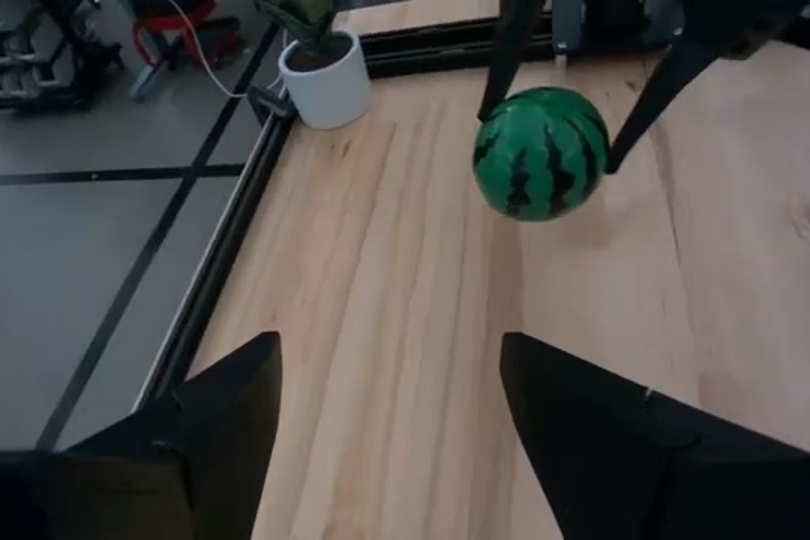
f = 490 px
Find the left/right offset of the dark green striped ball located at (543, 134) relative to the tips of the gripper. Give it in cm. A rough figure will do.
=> right by 7
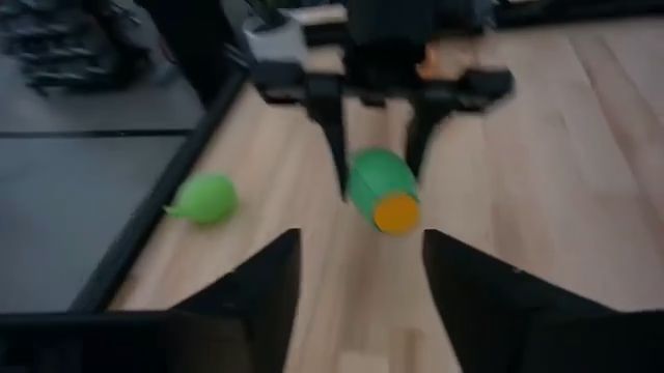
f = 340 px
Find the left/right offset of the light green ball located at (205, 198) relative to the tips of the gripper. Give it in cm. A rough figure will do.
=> left by 16
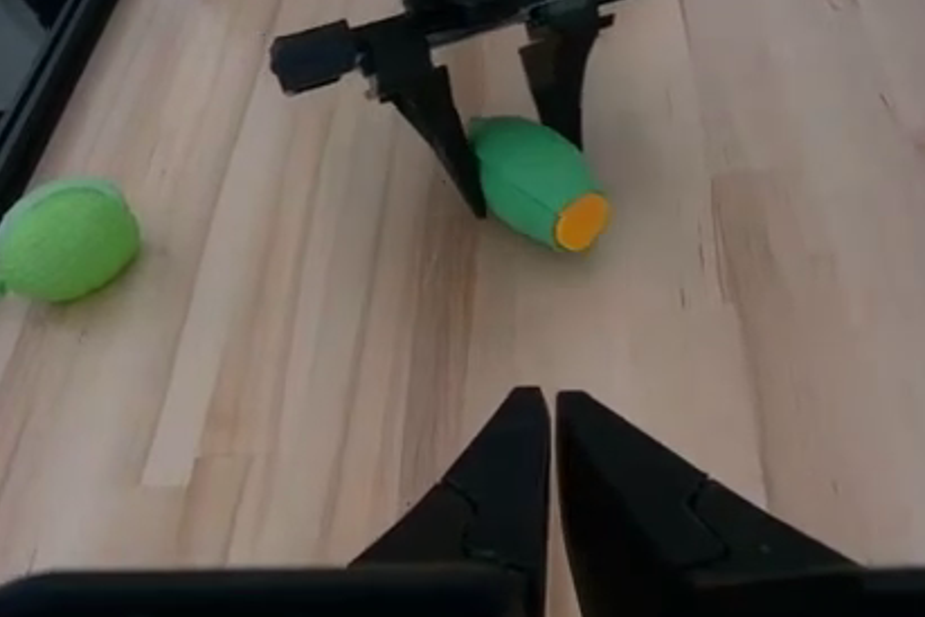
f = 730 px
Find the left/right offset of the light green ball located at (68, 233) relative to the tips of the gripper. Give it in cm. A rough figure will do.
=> left by 21
